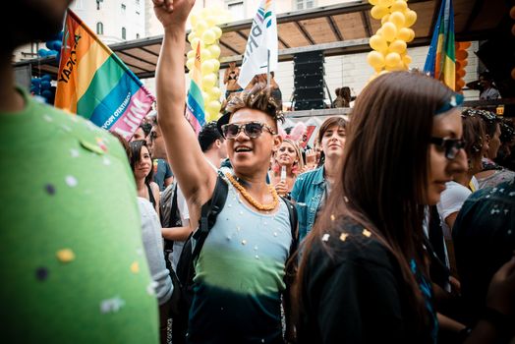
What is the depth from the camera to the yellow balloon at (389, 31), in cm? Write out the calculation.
Opposite edges: (384, 23), (394, 39)
Actual span parallel to the image plane ≈ 31.7 cm
Apparent span = √((394 − 384)² + (39 − 23)²) = 19 px
Focal length ≈ 340 px
Depth = focal length × actual span ÷ apparent span = 340 × 31.7 ÷ 19 = 567.3 cm
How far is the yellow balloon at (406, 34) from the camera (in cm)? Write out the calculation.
Opposite edges: (396, 35), (414, 35)
Actual span parallel to the image plane ≈ 29.9 cm
Apparent span = 414 − 396 = 18 px
Depth = focal length × actual span ÷ apparent span = 340 × 29.9 ÷ 18 = 564.8 cm
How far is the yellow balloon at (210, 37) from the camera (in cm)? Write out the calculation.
Opposite edges: (209, 28), (209, 44)
Actual span parallel to the image plane ≈ 33.0 cm
Apparent span = 44 − 28 = 16 px
Depth = focal length × actual span ÷ apparent span = 340 × 33.0 ÷ 16 = 701.2 cm
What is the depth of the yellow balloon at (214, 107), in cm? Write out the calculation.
Opposite edges: (205, 106), (221, 106)
Actual span parallel to the image plane ≈ 34.4 cm
Apparent span = 221 − 205 = 16 px
Depth = focal length × actual span ÷ apparent span = 340 × 34.4 ÷ 16 = 731.0 cm
